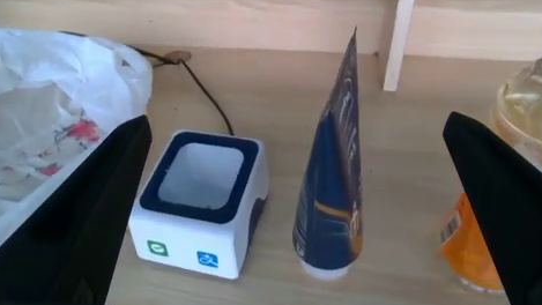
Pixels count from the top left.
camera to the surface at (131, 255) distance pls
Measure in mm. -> 355
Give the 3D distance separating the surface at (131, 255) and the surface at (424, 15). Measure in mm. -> 493
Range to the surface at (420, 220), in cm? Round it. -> 37
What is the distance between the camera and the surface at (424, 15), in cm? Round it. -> 54
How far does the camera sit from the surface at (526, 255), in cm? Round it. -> 9
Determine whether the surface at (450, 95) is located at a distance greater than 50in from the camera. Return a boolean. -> False
